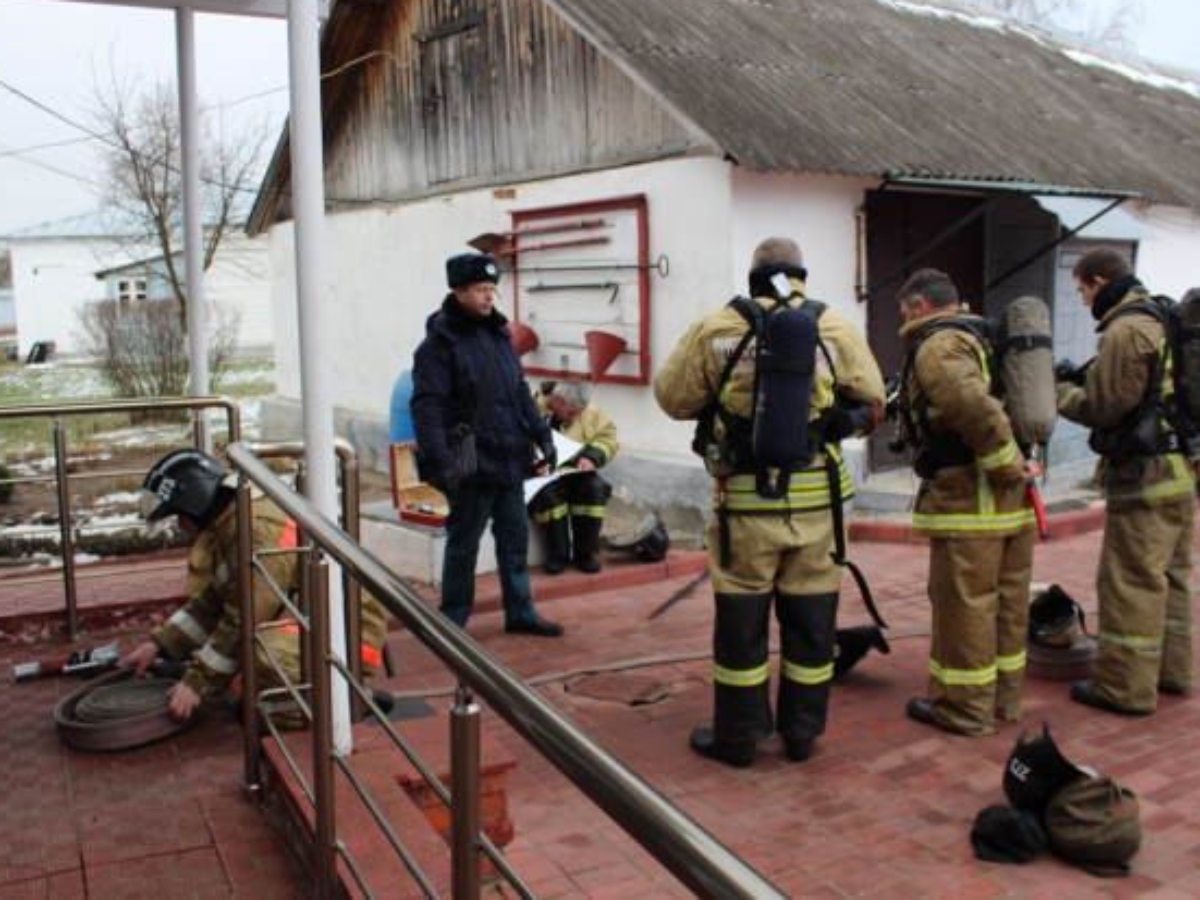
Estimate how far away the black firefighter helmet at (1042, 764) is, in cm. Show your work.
Edges: (1059, 747), (1007, 801)
Real size ≈ 25.1 cm
Size in pixels = √((1059 - 1007)² + (801 - 747)²) = 75 px
Focal length ≈ 1140 px
Depth = focal length · real size / size in pixels = 1140 · 25.1 / 75 = 381.5 cm
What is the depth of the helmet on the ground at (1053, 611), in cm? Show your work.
Edges: (1056, 584), (1056, 646)
Real size ≈ 30.6 cm
Size in pixels = 646 - 584 = 62 px
Depth = focal length · real size / size in pixels = 1140 · 30.6 / 62 = 562.6 cm
